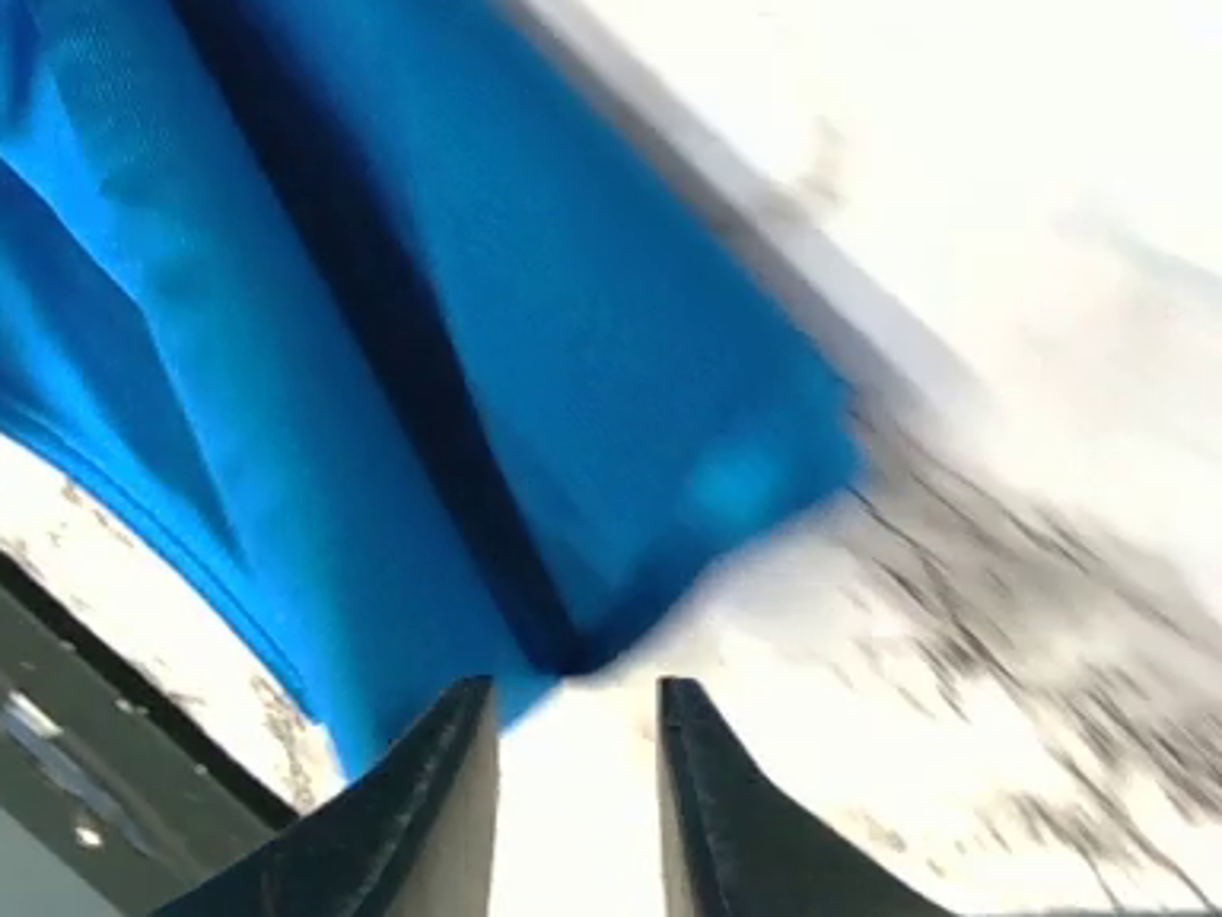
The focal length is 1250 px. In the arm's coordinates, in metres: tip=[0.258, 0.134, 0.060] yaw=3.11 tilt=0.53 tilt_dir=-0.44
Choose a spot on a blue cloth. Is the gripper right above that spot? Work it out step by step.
Blue cloth: at (97, 97)
Spot straight below the gripper: (675, 576)
Offset right in the image ≈ -0.073 m
Offset up in the image ≈ 0.057 m
Image right, in the arm's axes = (cos(yaw), sin(yaw)) = (cos(3.11), sin(3.11)) = (-1.000, 0.032)
Image up, in the arm's axes = (-sin(yaw), cos(yaw)) = (-0.032, -1.000)
Move = offset right · image right + offset up · image up = -0.073 · (-1.000, 0.032) + 0.057 · (-0.032, -1.000) = (0.071, -0.059) m
Goal = tip + move = (0.258, 0.134) + (0.071, -0.059) = (0.329, 0.075) m
Length of the move = √(0.071² + (-0.059)²) = 0.092 m
Lined up (within 0.02 m)? 0.092 ≥ 0.02, so no
